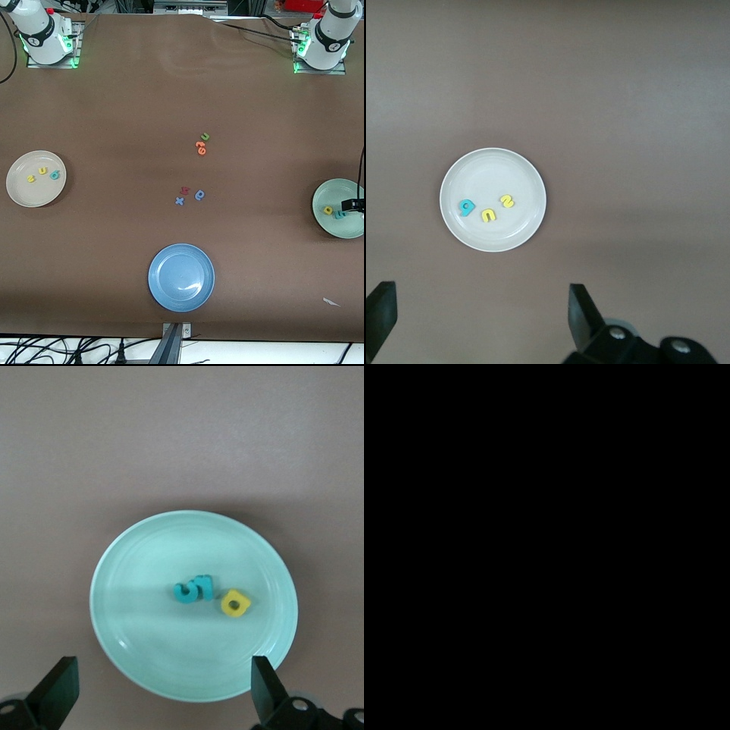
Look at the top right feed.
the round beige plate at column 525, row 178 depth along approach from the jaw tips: 16 in
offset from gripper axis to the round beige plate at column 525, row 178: Right: 2 in, then up: 1 in
